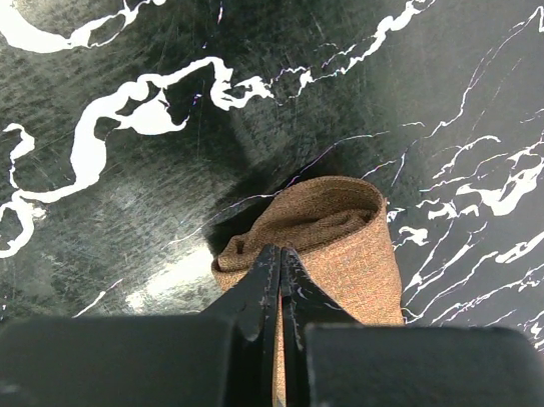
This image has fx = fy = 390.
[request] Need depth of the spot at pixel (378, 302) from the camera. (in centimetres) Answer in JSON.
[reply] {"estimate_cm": 18.4}
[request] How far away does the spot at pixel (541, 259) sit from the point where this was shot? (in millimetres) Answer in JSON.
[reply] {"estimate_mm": 261}
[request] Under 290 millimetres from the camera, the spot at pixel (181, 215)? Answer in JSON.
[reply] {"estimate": true}
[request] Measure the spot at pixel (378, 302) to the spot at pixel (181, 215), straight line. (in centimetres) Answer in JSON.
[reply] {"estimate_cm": 10.0}
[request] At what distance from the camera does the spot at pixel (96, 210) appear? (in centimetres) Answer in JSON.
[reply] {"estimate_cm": 15.6}
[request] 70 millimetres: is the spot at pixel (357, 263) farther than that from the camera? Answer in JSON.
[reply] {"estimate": true}
